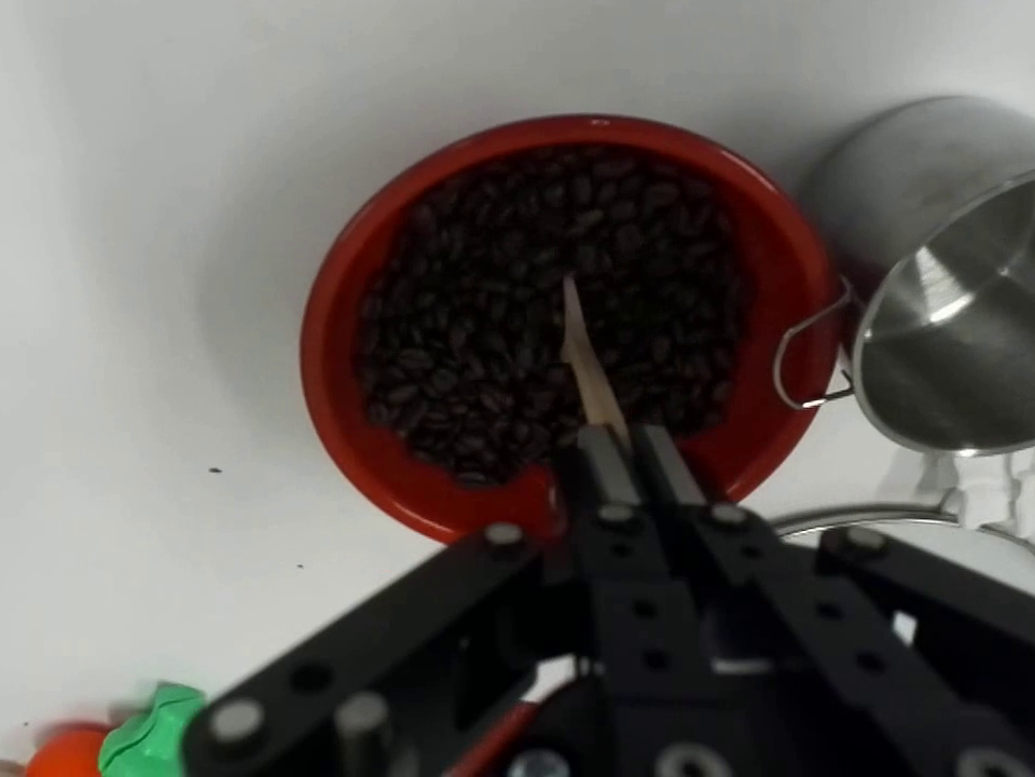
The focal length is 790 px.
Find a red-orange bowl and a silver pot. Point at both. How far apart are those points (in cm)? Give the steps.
Red-orange bowl: at (736, 451), depth ≈ 27.2 cm
Silver pot: at (990, 225), depth ≈ 26.3 cm
Offset across the image ≈ 11.1 cm
Depth offset = 27.2 − 26.3 = 0.9 cm
Distance = √(offset across the image² + depth offset²) = √(11.1² + 0.9²) = 11.1 cm
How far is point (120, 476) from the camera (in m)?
0.347
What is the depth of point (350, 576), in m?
0.382
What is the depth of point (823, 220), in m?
0.251
